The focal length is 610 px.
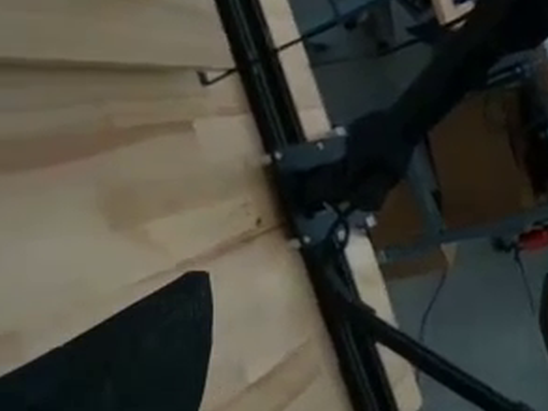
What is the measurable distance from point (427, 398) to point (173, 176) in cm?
260.0

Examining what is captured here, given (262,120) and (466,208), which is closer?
(262,120)

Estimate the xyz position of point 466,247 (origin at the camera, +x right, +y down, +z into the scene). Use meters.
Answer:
(1.271, 0.276, 3.892)

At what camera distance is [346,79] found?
10.052 feet

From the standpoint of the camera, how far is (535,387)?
4.204 meters

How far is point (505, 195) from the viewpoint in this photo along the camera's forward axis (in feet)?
7.744

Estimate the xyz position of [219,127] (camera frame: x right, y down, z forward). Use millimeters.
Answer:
(-59, -88, 692)

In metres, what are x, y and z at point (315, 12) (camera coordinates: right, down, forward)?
(0.208, -0.955, 2.965)

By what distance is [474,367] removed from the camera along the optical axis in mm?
3412

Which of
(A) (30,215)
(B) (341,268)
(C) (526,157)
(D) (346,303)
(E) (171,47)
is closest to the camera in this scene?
(A) (30,215)

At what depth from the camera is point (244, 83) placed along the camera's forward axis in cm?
75.5

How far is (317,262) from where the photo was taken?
74.9cm

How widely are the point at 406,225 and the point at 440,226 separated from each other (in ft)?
0.475

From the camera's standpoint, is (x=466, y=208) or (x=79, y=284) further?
(x=466, y=208)

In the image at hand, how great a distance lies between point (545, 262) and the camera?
5.073 metres

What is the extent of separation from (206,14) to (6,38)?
253mm

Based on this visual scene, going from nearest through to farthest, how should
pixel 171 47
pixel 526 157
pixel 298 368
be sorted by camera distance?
1. pixel 171 47
2. pixel 298 368
3. pixel 526 157

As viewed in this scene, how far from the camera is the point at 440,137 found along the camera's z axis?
2477mm

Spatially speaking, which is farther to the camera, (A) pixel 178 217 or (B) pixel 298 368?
(B) pixel 298 368

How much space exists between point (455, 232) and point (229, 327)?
1.973m

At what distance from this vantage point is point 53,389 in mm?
66

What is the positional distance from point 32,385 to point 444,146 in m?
2.533

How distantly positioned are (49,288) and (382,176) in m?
0.372
